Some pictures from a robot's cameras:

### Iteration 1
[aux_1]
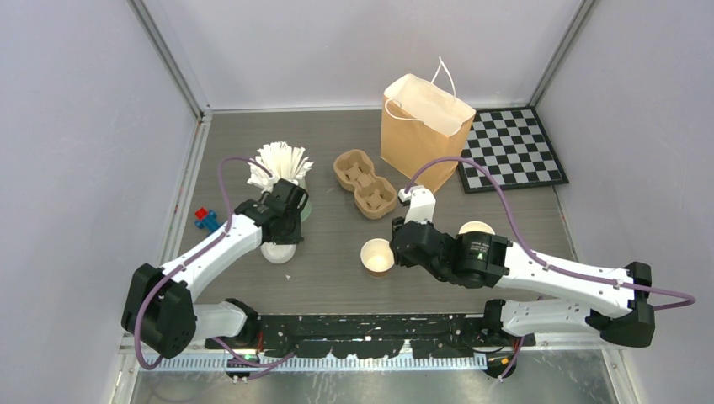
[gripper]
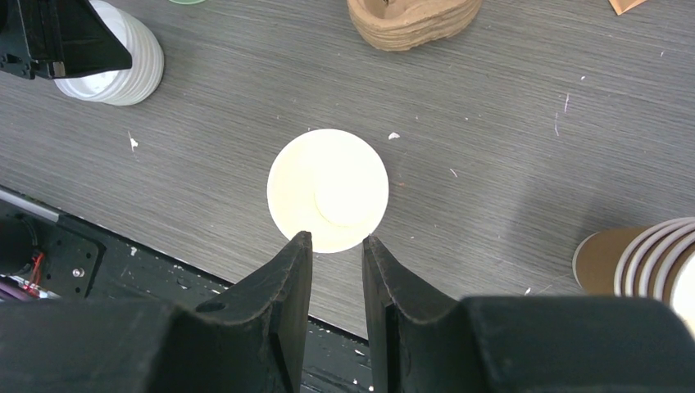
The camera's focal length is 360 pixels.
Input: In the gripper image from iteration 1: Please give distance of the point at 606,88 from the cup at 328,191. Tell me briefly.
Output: Estimated: 10.3 in.

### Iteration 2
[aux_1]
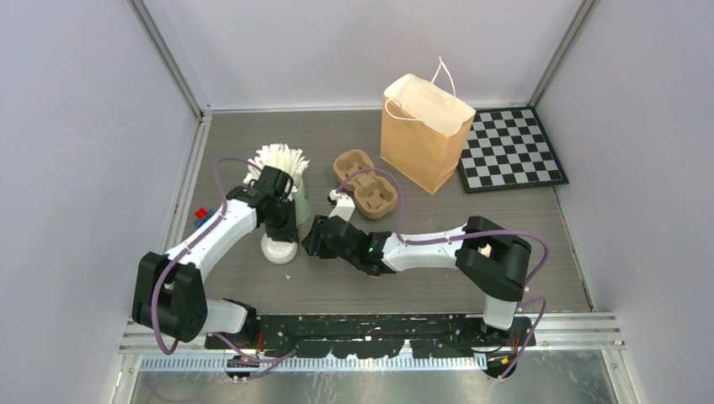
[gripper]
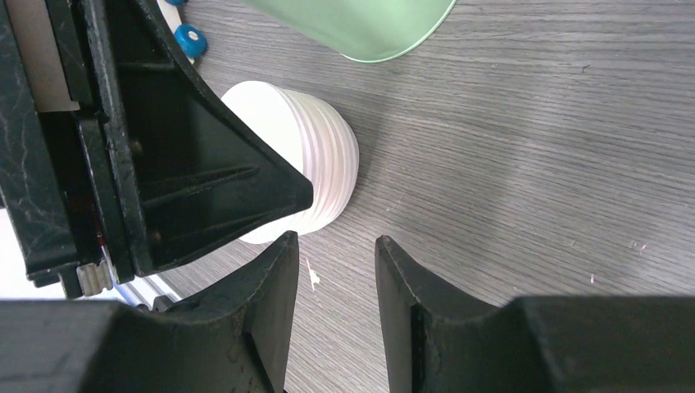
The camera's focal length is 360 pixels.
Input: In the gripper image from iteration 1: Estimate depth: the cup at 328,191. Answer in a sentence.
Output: The depth is 13.3 in.
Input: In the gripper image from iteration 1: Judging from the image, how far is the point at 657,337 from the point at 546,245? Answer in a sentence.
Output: That's roughly 12.5 in.

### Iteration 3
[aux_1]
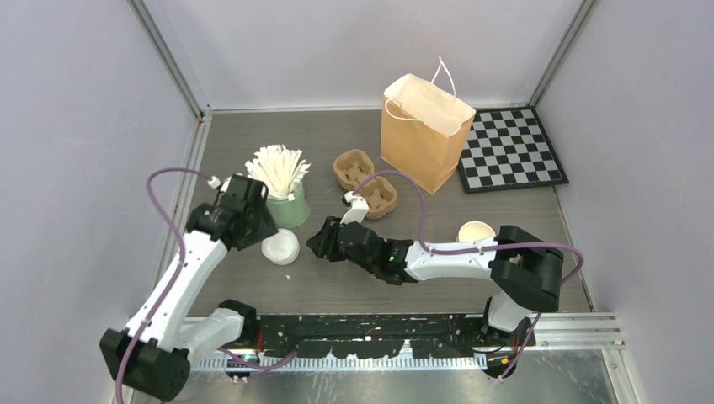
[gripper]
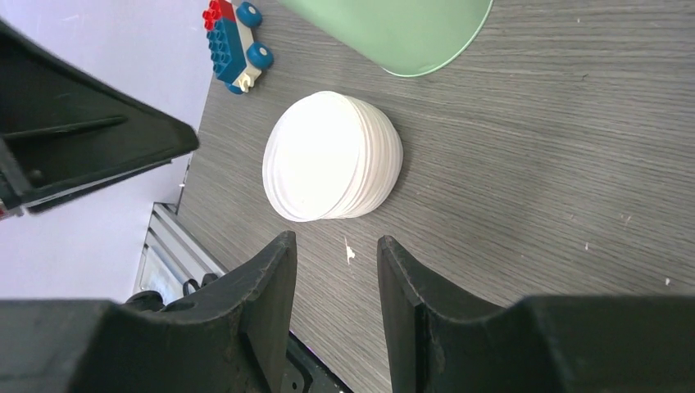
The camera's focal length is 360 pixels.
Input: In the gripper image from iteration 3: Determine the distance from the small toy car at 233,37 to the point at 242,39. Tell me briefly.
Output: 0.5 in
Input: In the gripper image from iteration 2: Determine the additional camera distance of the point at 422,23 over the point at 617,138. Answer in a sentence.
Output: I'd say 1.5 in.
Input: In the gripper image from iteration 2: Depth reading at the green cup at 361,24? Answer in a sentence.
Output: I'd estimate 6.8 in.
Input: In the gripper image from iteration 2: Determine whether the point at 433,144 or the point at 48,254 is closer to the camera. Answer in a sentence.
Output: That would be the point at 48,254.
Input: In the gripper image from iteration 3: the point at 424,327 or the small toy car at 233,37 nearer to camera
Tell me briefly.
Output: The point at 424,327, I think.
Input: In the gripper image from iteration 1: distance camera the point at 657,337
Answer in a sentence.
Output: Its depth is about 1.3 in.
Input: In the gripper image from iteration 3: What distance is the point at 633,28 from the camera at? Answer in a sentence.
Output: It's roughly 7.2 in from the lens.
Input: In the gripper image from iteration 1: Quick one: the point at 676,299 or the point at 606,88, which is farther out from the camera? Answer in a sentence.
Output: The point at 606,88 is the more distant one.
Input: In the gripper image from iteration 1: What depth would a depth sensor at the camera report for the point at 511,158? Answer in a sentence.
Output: It's about 12.5 in away.
